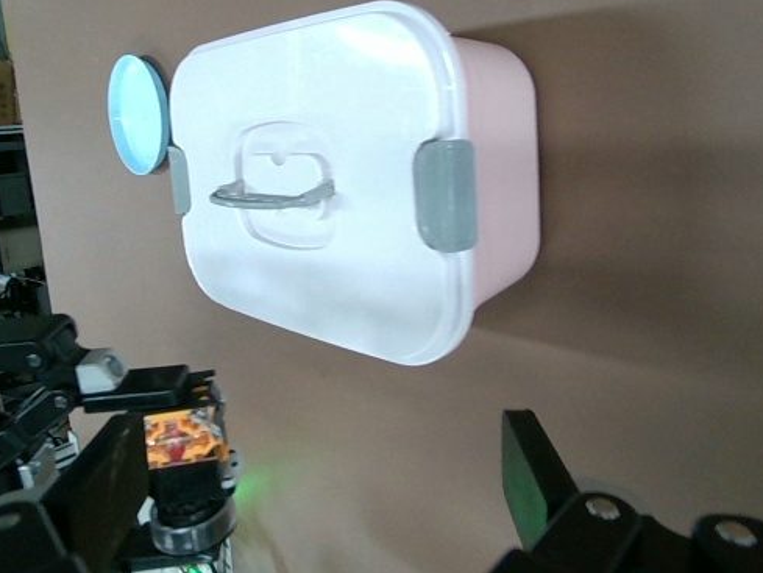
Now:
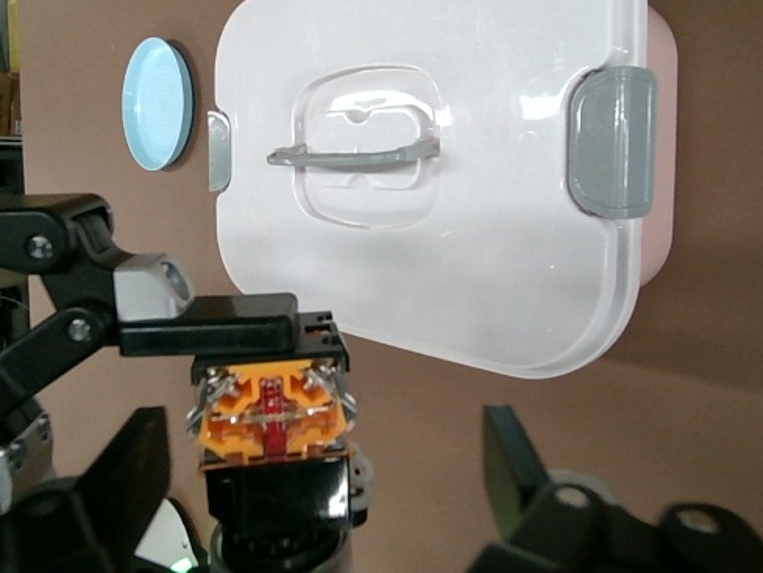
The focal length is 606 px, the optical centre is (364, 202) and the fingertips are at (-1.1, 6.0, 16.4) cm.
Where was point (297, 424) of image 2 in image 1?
[187, 443]
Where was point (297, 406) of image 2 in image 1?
[186, 434]
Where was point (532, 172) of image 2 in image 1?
[395, 214]
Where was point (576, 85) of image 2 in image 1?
[417, 151]
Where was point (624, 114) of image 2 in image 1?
[449, 176]
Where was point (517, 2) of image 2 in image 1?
[375, 83]
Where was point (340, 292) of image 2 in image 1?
[278, 299]
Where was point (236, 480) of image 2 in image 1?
[156, 476]
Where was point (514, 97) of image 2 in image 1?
[378, 156]
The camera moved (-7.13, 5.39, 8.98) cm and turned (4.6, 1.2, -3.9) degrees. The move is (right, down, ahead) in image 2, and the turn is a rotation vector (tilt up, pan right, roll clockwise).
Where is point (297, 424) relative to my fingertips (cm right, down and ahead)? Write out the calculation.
Match in image 1: (187, 443)
Lens distortion: small
With the camera's turn undone = (187, 443) rotated by (-4.6, -1.2, 3.9) degrees = (148, 489)
Disparity in x = 148 − 297 = -149 px
Pixels from centre = 148 − 364 = -216 px
Depth = (focal length × move right − pixels from centre × move ahead) / disparity = (606 × (-7.13) − (-216) × 8.98) / (-149) = (-4320.78 − (-1939.68)) / (-149) = -2381.1 / (-149) = 16.0 cm
Right of the camera = (x − centre x) × depth / focal length = (297 − 364) × 16.0 / 606 = -1.8 cm
Down from the camera = (y − centre y) × depth / focal length = (424 − 202) × 16.0 / 606 = 5.9 cm
Offset = (right, down, depth) − fingertips = (-1.8, 5.9, 16.0) − (-1.1, 6.0, 16.4) = (-0.7, -0.1, -0.4) cm
Between the fingers? yes
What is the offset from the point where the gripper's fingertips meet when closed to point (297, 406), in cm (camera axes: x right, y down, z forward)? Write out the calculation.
Match in image 1: (186, 434)
Lens distortion: small
With the camera's turn undone = (186, 434) rotated by (-4.6, -1.2, 3.9) degrees = (148, 480)
Disparity in x = 148 − 297 = -149 px
Pixels from centre = 148 − 364 = -216 px
Depth = (focal length × move right − pixels from centre × move ahead) / disparity = (606 × (-7.13) − (-216) × 8.98) / (-149) = (-4320.78 − (-1939.68)) / (-149) = -2381.1 / (-149) = 16.0 cm
Right of the camera = (x − centre x) × depth / focal length = (297 − 364) × 16.0 / 606 = -1.8 cm
Down from the camera = (y − centre y) × depth / focal length = (406 − 202) × 16.0 / 606 = 5.4 cm
Offset = (right, down, depth) − fingertips = (-1.8, 5.4, 16.0) − (-1.1, 6.0, 16.4) = (-0.7, -0.6, -0.4) cm
Between the fingers? yes
